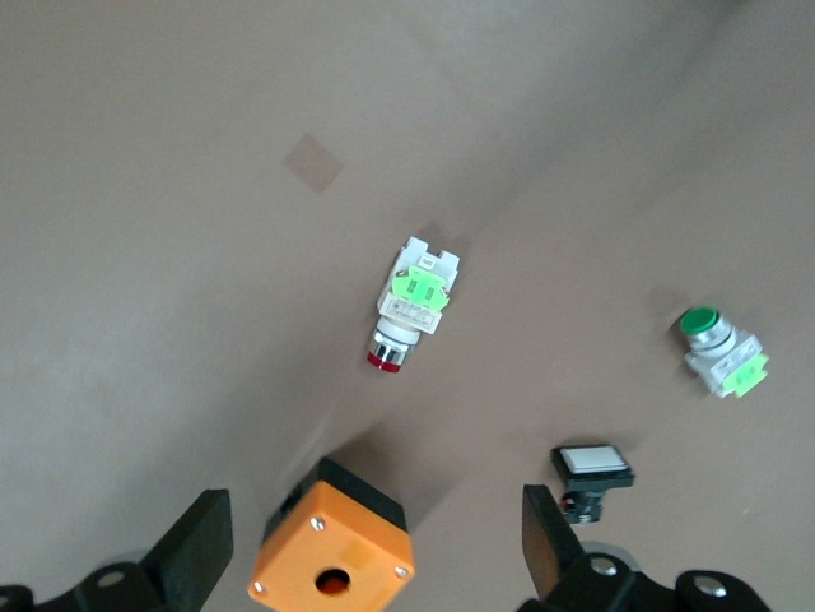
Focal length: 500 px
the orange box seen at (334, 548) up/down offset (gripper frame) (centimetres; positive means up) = -9.1
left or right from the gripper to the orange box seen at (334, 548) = left
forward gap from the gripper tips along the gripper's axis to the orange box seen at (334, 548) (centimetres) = 12.2
